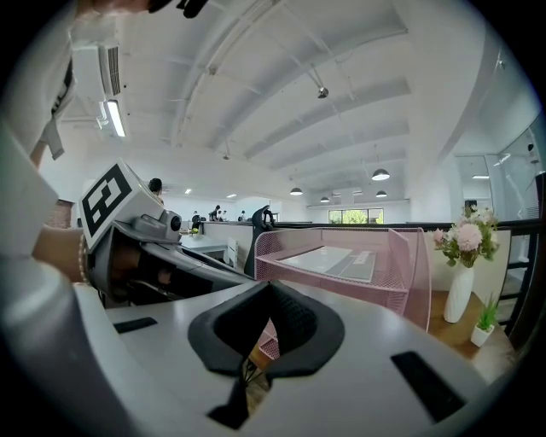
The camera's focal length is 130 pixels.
The surface at (221, 227) is at a depth of 5.8 feet.
The estimated depth of the surface at (272, 264) from the camera is 0.7 feet.
From where the picture was taken, the surface at (310, 124) is about 9.5 feet away.
Between the surface at (268, 138) and the surface at (184, 112), the one that lies farther from the camera is the surface at (268, 138).
